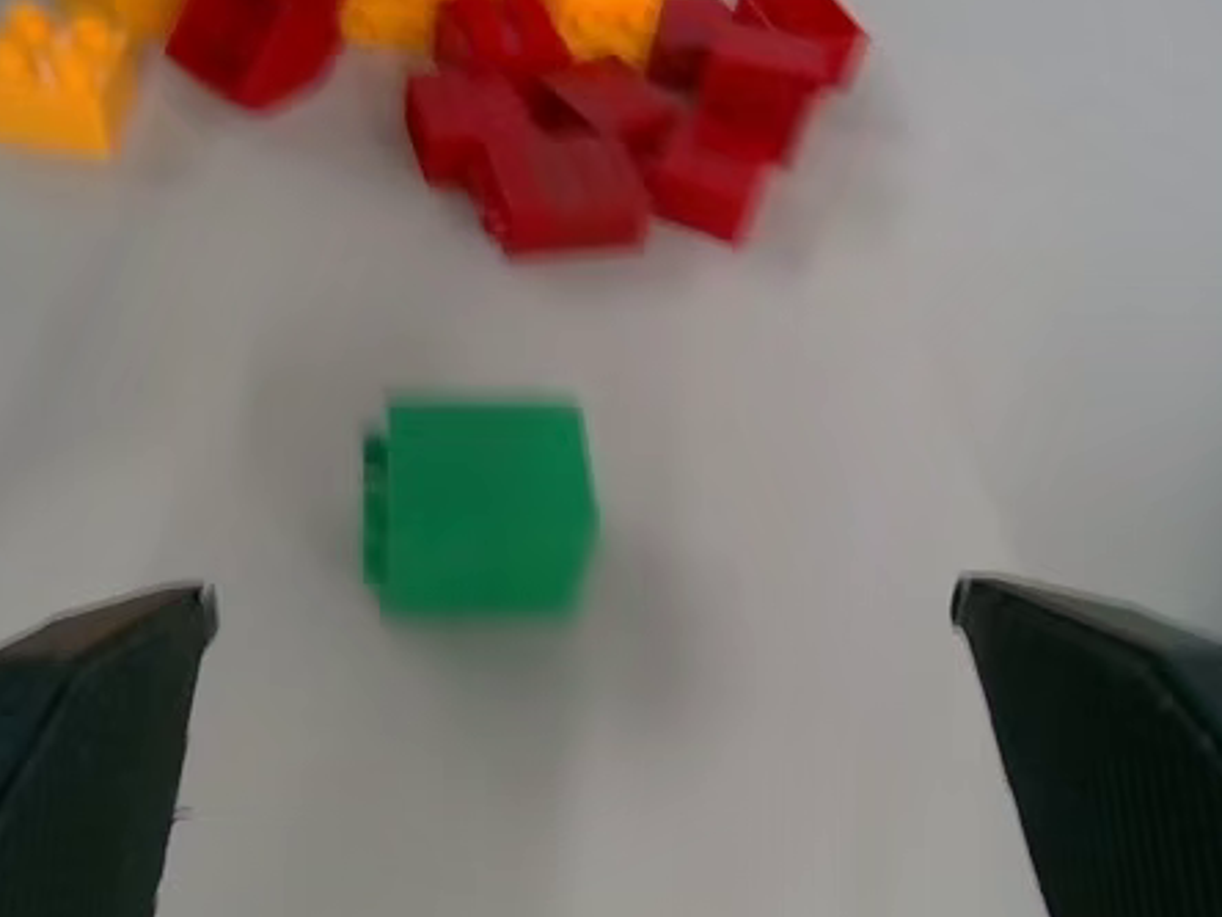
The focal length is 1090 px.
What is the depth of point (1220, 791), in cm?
6.5
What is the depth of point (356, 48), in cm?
31.9
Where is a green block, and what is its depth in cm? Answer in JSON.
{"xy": [480, 513], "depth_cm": 19.1}
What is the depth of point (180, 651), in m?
0.093
